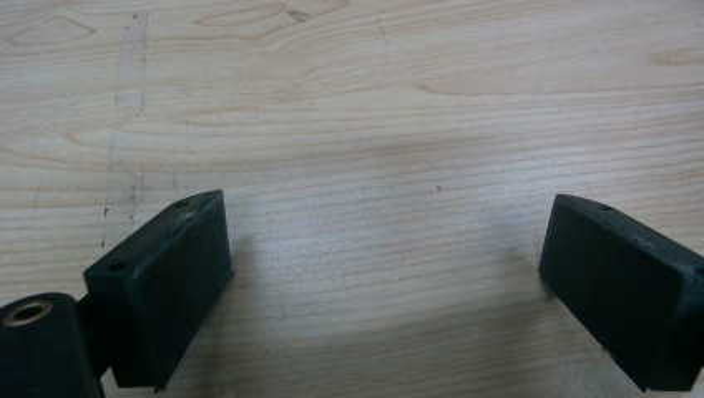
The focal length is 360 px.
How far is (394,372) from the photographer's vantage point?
89 millimetres

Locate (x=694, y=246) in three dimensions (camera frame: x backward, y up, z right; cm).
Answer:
(-10.0, -1.3, 9.6)

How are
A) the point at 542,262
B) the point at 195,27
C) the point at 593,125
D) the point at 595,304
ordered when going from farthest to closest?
the point at 195,27, the point at 593,125, the point at 542,262, the point at 595,304

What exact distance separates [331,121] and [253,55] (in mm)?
43

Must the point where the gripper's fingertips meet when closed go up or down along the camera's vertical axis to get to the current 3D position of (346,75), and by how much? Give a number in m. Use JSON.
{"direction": "up", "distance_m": 0.052}

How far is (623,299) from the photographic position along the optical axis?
0.067 metres

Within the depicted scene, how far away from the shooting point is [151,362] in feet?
0.204

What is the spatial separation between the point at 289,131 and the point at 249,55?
0.039 m

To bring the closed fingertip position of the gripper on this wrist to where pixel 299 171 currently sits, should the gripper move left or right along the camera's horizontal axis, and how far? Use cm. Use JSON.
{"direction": "left", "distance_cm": 2.6}

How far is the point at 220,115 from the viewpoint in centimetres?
12.2

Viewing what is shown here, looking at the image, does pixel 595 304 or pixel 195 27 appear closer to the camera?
pixel 595 304

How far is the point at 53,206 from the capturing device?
4.30 inches

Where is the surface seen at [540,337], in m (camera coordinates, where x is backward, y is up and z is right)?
(-0.091, -0.035, 0.048)

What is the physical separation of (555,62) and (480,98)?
0.035 metres

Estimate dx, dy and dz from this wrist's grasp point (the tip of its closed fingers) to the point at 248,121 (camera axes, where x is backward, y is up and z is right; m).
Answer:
(-0.007, 0.033, -0.044)

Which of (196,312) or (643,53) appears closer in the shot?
(196,312)

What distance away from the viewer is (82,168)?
11.4 cm

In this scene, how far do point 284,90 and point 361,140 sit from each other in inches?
1.34

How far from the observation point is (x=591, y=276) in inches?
2.91

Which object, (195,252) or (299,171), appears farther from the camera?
(299,171)

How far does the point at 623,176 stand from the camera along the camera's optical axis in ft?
0.362

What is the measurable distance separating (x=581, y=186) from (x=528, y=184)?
16 millimetres

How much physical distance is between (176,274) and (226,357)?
34mm

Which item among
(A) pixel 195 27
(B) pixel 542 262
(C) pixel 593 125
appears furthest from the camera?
(A) pixel 195 27

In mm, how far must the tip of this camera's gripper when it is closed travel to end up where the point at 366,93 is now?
46

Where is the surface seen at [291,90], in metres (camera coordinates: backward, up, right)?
(-0.126, 0.038, -0.021)

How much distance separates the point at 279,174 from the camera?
112mm
